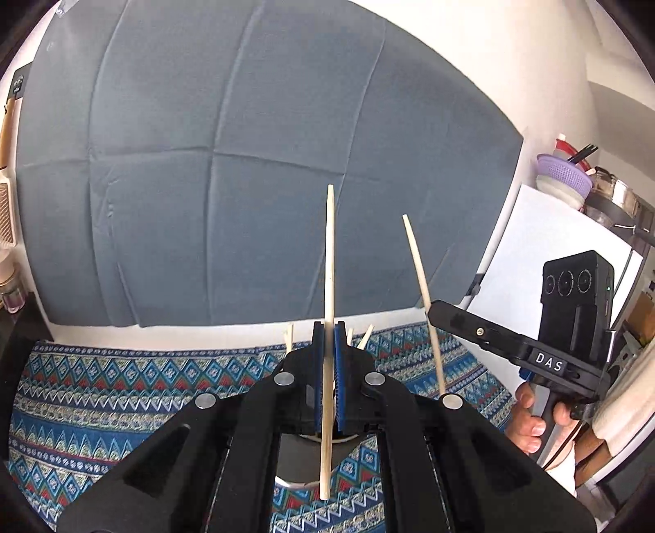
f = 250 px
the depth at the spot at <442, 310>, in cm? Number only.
16.4

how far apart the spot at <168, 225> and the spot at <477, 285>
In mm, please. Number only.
909

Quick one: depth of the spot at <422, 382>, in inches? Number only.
17.7

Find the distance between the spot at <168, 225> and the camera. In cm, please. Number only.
31.0

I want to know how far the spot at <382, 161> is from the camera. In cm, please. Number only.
40.2

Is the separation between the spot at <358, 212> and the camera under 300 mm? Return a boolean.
False

